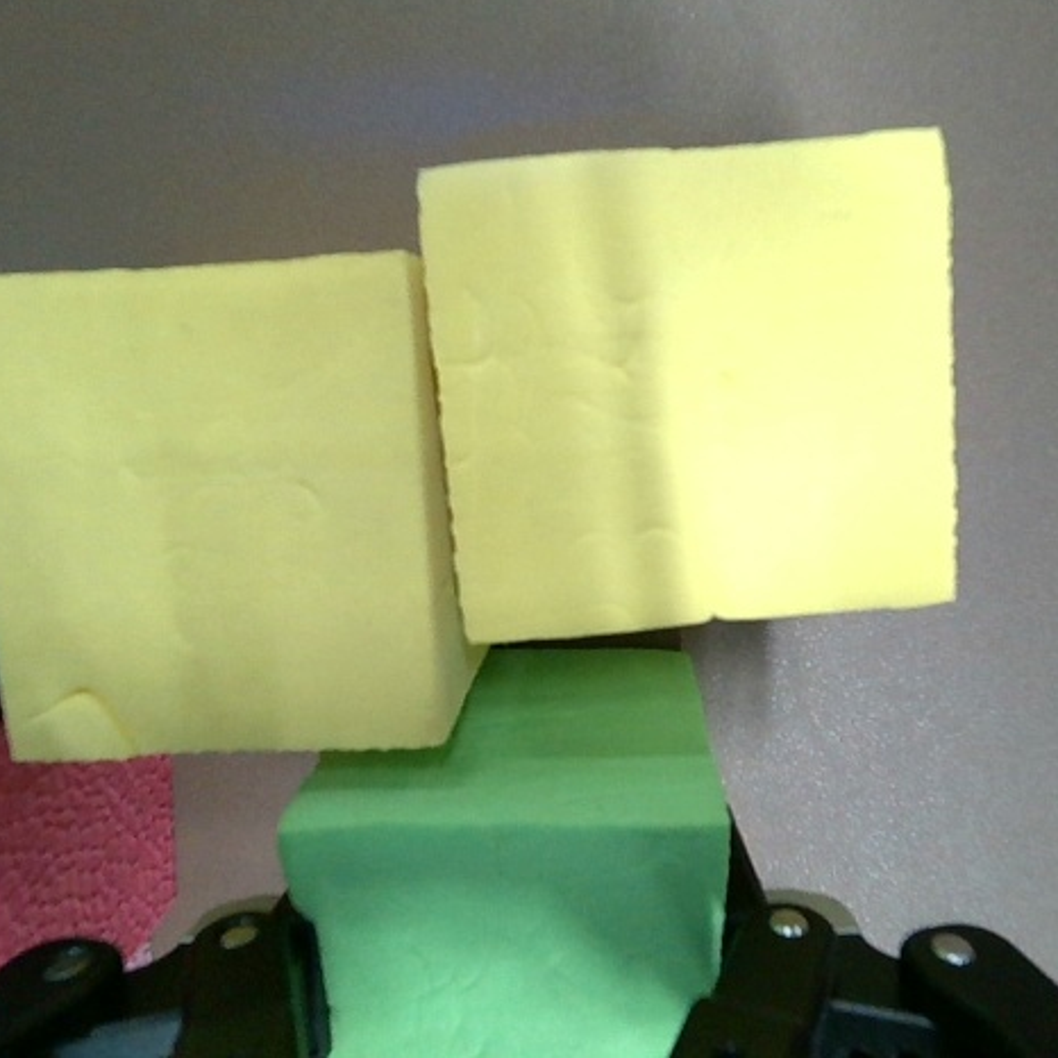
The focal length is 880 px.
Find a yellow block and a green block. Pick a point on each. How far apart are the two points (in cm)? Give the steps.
Yellow block: pixel (205, 466), depth: about 11.0 cm
Green block: pixel (511, 888), depth: about 11.1 cm
Offset across the image: about 6.6 cm
Depth offset = 11.1 - 11.0 = 0.1 cm
Total distance = sqrt(offset across the image^2 + depth offset^2) = sqrt(6.6^2 + 0.1^2) = 6.6 cm
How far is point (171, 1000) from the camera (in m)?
0.106
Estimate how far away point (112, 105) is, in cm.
16.0
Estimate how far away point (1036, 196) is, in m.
0.158
